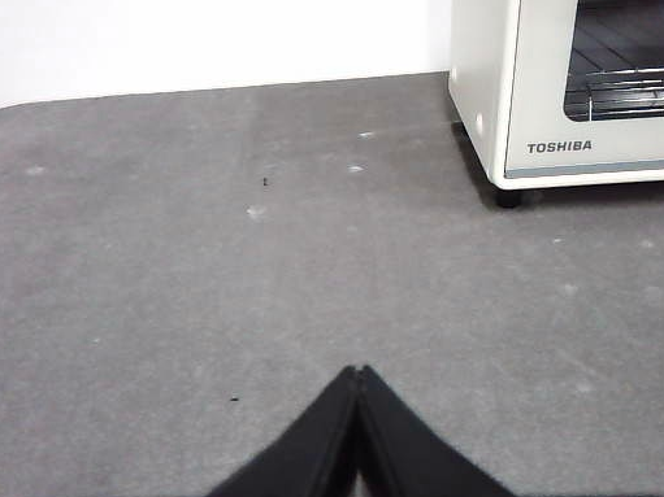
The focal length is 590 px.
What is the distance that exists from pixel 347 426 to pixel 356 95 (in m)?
0.587

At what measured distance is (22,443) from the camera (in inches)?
10.77

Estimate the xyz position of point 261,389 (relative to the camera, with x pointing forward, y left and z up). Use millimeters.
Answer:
(289, 34, -70)

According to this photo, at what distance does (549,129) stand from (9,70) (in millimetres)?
614

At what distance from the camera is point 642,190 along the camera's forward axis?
425mm

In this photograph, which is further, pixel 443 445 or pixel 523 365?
pixel 523 365

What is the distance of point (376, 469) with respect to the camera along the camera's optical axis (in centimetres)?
9.6

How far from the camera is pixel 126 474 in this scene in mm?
254

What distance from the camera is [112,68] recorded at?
0.702m

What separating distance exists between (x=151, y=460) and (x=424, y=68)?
0.578 m

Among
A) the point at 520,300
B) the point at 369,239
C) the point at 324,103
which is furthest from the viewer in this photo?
the point at 324,103

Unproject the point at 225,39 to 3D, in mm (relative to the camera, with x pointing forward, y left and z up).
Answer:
(687, 121, 238)

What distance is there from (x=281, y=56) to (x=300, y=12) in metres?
0.054

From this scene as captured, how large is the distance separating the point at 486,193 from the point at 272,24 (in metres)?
0.368

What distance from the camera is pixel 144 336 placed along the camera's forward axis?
0.330 m

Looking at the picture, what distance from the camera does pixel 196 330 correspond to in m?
0.331

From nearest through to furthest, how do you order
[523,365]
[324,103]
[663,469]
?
[663,469] < [523,365] < [324,103]

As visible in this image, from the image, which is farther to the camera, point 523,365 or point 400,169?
point 400,169

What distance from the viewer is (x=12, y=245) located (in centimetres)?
42.8

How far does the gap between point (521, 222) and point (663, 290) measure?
0.103m

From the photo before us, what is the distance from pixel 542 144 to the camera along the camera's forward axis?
37.9 centimetres

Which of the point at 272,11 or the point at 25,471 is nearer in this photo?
the point at 25,471

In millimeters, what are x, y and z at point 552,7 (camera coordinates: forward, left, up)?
(333, -124, 136)
